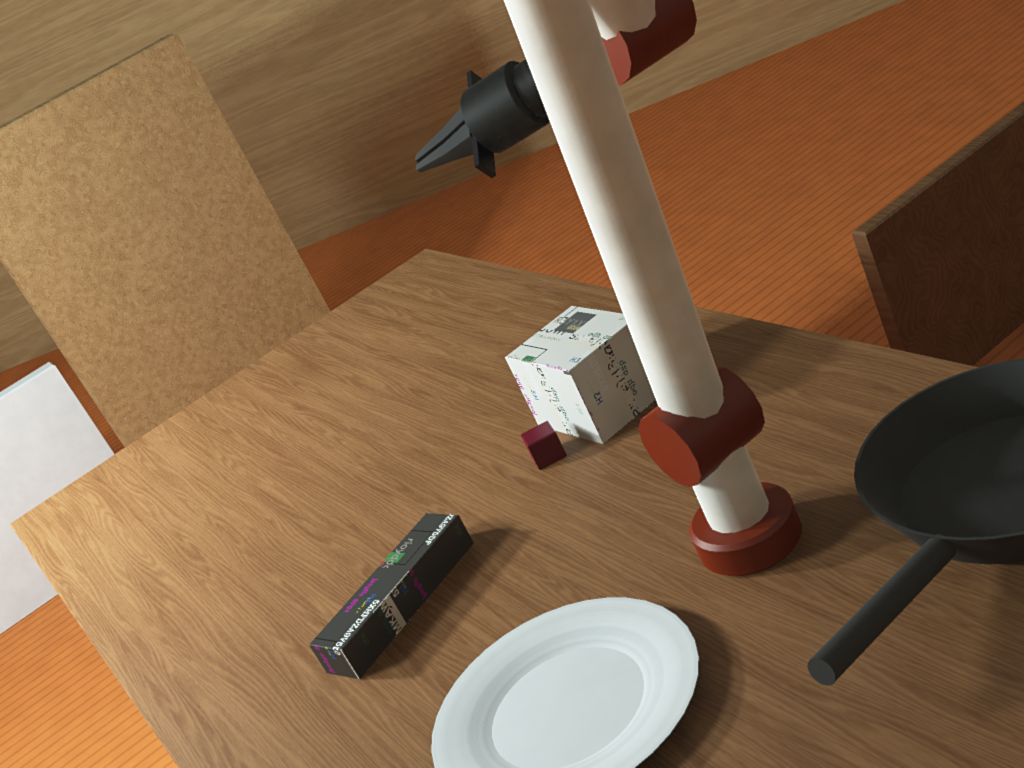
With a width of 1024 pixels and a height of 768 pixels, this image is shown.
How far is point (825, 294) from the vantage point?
9.362 feet

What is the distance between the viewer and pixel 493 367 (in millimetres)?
1693

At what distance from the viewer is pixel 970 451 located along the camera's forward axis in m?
1.132

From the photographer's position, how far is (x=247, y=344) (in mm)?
3144

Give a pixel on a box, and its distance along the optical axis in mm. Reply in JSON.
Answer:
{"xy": [583, 374], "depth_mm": 1382}

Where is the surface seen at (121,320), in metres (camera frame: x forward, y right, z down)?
(2.980, -0.883, -0.144)

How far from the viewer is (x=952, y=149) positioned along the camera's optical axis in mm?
3205

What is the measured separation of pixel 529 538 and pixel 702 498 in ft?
0.820

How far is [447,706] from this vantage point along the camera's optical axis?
1.119 m

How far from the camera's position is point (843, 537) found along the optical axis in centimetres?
111.2

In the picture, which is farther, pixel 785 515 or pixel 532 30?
pixel 785 515

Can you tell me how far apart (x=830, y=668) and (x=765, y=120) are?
10.593 ft

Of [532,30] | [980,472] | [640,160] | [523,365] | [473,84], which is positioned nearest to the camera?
[532,30]

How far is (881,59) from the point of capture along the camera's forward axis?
3.945m

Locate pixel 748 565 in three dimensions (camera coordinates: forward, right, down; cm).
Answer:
(111.3, 20.0, 15.3)

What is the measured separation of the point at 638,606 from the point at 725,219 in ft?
7.938

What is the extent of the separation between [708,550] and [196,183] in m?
2.170

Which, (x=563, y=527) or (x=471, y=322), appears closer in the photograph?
(x=563, y=527)
